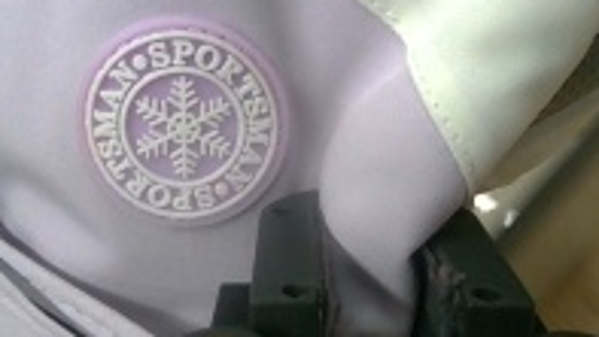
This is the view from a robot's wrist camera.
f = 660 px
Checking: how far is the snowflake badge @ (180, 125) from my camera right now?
9.3cm.
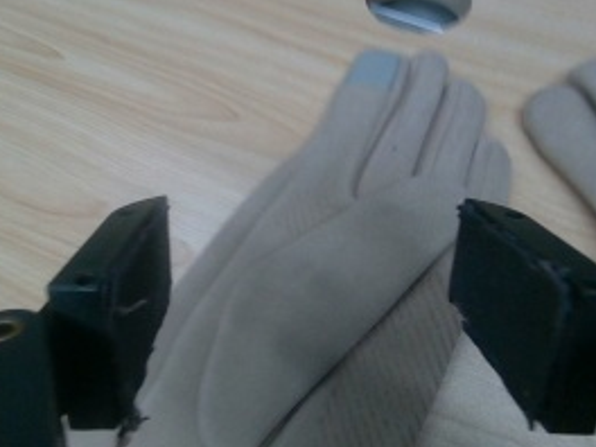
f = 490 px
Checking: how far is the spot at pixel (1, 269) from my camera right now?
17.3cm.
